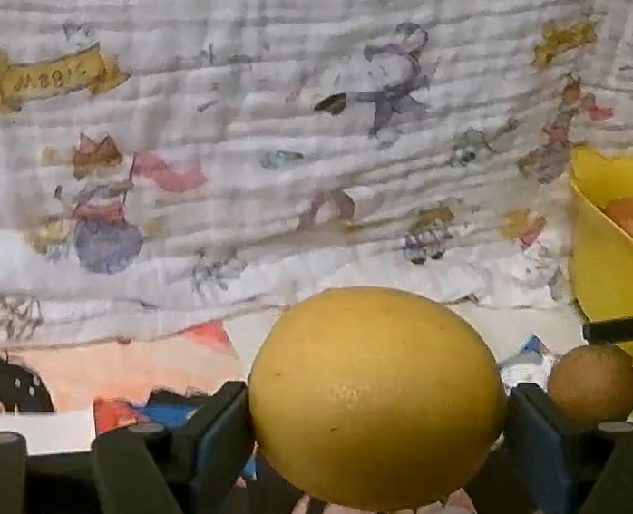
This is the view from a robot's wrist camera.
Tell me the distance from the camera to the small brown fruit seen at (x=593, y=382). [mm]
177

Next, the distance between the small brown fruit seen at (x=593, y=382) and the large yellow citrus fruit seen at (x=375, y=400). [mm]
78

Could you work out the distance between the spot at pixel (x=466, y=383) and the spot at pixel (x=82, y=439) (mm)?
221

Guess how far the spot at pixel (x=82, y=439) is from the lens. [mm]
299

